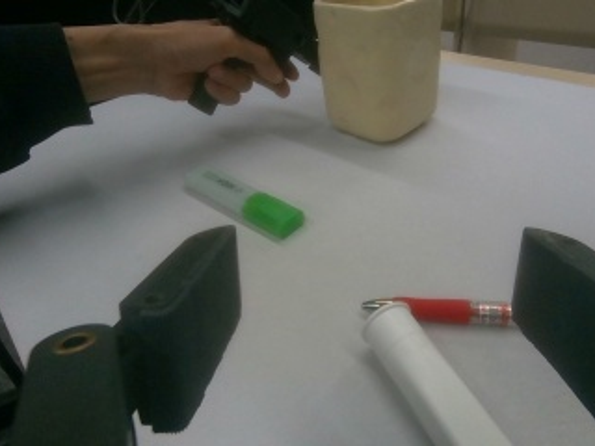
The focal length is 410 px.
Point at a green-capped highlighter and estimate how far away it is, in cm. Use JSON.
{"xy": [263, 210], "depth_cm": 27.6}
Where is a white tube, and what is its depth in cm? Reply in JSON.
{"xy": [454, 417], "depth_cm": 15.2}
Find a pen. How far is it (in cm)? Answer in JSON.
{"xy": [432, 311], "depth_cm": 20.3}
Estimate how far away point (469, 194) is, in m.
0.290
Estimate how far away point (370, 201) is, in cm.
29.3
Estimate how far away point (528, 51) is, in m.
1.757
